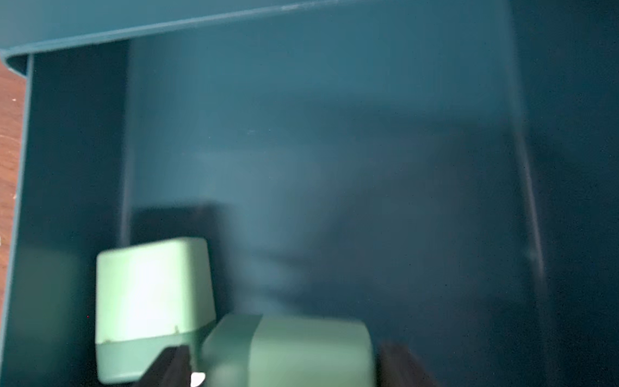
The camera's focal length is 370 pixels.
- Euclidean distance the spot at (342,210) to the spot at (471,206) (cm): 5.2
- camera-to-spot at (432,215) distance (cm): 16.2
- distance between the spot at (505,189) and the spot at (600,203) (cm): 3.6
